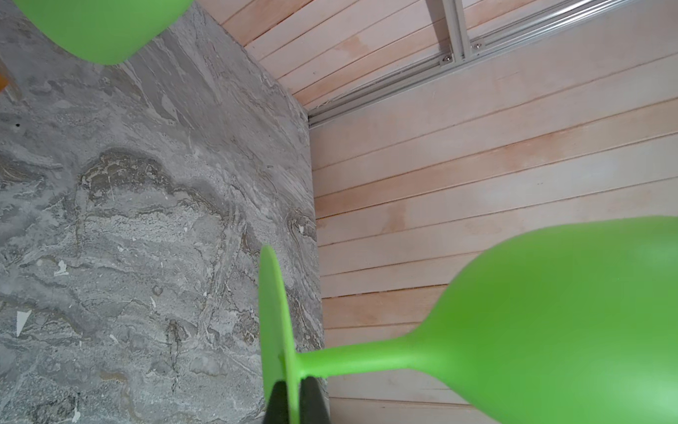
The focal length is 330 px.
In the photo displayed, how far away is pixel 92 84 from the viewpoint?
33.7 centimetres

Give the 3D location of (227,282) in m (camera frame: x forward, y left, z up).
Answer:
(0.474, 0.167, -0.098)

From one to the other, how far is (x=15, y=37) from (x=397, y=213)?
69.1 cm

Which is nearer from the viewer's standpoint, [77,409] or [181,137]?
[77,409]

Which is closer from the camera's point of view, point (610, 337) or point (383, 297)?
point (610, 337)

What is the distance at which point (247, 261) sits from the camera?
0.525m

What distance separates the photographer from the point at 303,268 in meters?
0.686

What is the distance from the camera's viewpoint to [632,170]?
0.644m

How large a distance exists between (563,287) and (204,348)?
41.6 centimetres

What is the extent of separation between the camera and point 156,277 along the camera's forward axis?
1.206 ft

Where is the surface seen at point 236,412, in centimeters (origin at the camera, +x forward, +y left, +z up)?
(44.5, 14.3, -25.8)

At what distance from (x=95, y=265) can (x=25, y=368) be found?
0.316ft

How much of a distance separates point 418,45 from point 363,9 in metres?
0.168

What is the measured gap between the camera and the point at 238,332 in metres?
0.476

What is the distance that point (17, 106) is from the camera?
0.267 metres

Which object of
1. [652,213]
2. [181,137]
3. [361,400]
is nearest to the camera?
[181,137]

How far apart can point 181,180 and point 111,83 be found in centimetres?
13.6

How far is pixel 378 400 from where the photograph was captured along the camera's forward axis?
717 millimetres

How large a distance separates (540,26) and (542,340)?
0.798 m

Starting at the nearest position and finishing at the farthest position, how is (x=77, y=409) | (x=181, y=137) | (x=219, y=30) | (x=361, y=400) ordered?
(x=77, y=409), (x=181, y=137), (x=219, y=30), (x=361, y=400)

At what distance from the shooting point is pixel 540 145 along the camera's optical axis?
0.703 metres

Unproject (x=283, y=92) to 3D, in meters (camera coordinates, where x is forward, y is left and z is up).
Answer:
(0.762, 0.134, 0.261)

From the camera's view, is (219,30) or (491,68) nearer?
(219,30)
